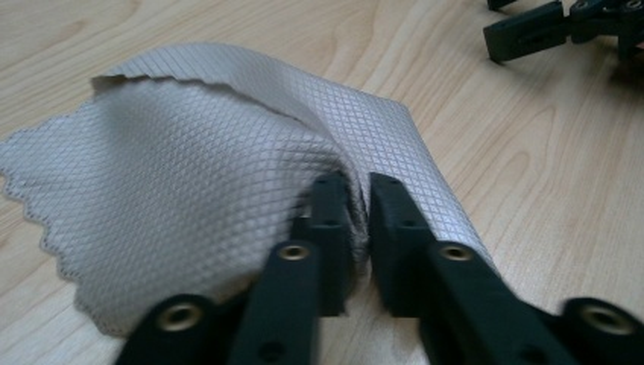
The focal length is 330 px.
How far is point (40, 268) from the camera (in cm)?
11.1
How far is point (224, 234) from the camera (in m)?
0.087
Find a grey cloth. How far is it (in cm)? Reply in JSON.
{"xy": [161, 178], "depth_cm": 10.0}
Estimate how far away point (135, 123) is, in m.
0.116
